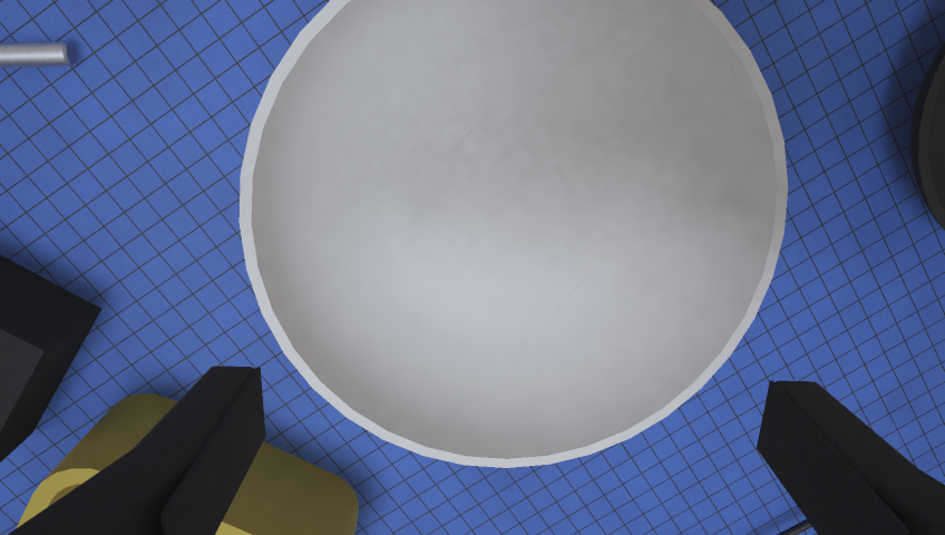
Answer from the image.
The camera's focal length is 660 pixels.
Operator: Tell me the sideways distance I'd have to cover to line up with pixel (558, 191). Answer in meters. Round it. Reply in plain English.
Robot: It's 0.02 meters right.
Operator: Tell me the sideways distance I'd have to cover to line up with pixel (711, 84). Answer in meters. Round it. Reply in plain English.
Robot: It's 0.06 meters right.
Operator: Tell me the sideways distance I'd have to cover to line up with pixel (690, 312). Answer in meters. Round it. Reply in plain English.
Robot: It's 0.06 meters right.
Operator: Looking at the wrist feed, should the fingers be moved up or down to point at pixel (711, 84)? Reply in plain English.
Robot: Shift up, then it points at pixel (711, 84).
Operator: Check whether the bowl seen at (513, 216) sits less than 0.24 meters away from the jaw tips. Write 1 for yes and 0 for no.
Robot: 1
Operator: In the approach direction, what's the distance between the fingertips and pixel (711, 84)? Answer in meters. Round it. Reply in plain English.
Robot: I'd say 0.08 meters.
